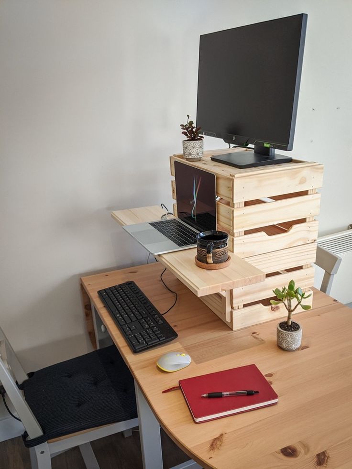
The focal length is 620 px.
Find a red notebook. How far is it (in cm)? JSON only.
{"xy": [226, 385], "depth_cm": 148.3}
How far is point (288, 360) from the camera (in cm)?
157.0
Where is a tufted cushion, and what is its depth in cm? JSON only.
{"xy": [81, 394], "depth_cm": 175.1}
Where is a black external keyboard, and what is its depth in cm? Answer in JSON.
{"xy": [137, 317], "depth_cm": 176.9}
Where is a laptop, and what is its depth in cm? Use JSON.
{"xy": [187, 213], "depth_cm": 186.2}
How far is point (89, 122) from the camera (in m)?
1.980
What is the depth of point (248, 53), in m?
1.621
